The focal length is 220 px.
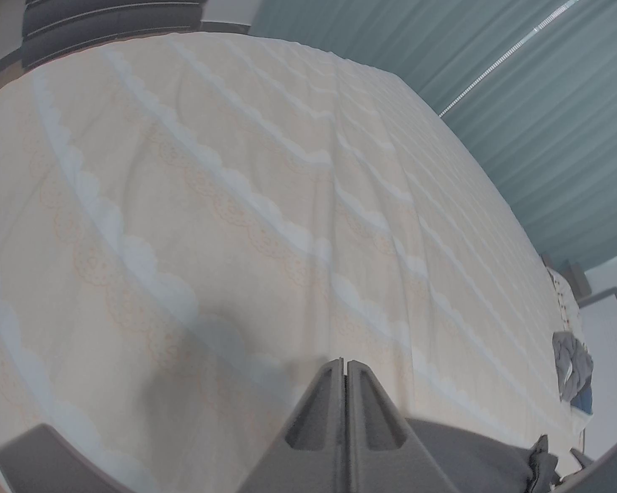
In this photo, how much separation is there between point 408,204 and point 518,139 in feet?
4.845

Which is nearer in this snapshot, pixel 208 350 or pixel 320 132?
pixel 208 350

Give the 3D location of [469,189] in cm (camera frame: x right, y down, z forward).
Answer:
(39.6, -14.9, 44.4)

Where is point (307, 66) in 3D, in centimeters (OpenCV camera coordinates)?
(-1.3, -31.0, 31.6)

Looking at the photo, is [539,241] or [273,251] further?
[539,241]

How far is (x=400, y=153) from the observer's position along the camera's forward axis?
0.301 metres

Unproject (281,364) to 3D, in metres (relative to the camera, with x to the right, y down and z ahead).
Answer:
(-0.015, 0.059, 0.102)

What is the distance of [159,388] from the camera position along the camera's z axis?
74mm

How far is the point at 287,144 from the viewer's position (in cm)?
18.7

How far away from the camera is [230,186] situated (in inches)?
5.49

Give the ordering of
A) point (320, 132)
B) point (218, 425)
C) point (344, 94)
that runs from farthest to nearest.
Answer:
point (344, 94) → point (320, 132) → point (218, 425)

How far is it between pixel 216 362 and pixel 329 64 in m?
0.529

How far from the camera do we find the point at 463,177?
0.467 metres

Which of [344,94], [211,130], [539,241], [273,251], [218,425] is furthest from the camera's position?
[539,241]

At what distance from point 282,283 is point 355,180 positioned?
132 millimetres

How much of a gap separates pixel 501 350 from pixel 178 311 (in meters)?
0.357

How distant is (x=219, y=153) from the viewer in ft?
0.487

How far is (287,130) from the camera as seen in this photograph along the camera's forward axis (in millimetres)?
200

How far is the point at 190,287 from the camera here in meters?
0.101

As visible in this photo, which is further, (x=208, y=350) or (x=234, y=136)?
(x=234, y=136)

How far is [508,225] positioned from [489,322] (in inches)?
23.89

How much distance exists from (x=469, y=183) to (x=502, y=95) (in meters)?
1.051

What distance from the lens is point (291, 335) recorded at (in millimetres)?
112
